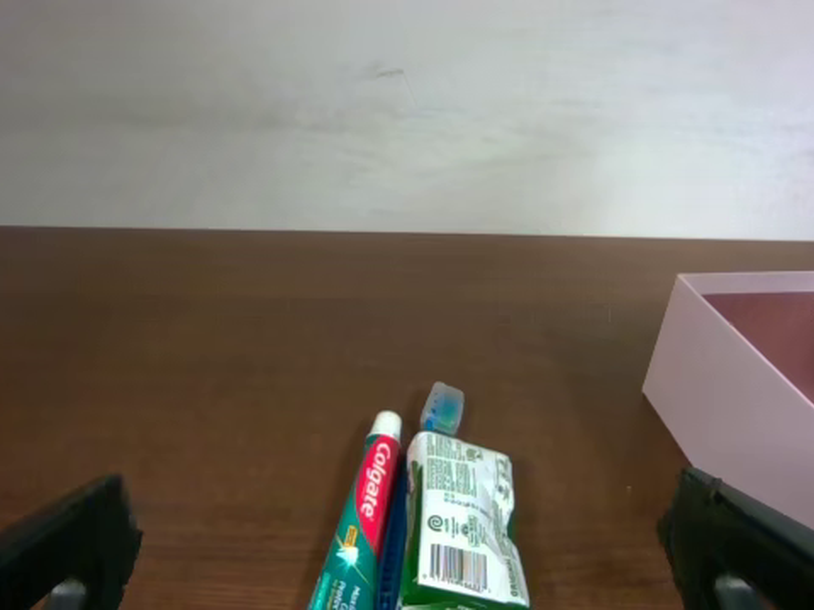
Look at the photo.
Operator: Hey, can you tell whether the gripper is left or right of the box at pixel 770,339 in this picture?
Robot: left
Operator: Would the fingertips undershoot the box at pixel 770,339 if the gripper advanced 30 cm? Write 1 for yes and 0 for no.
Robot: 0
